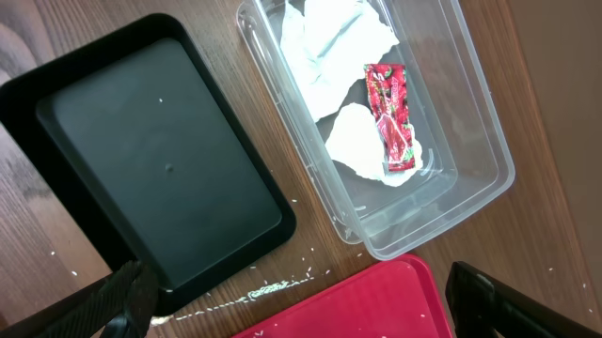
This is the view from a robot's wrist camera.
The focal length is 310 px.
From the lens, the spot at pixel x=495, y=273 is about 458 mm away.
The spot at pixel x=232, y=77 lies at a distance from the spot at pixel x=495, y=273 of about 469 mm.
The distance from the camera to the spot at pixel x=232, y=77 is 353 mm.
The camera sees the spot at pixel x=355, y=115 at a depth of 369 mm.
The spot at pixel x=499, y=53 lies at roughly 434 mm from the camera.
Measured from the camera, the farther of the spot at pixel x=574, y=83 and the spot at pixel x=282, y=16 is the spot at pixel x=574, y=83.
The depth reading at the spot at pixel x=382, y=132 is 373 mm.
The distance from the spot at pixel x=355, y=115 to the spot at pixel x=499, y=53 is 249 mm.
